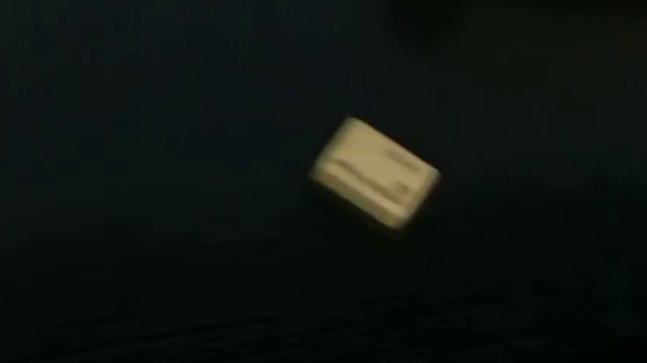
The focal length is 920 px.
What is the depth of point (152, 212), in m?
0.316
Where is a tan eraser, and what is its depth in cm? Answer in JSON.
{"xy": [365, 167], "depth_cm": 32.7}
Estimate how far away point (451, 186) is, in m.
0.334
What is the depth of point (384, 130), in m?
0.338
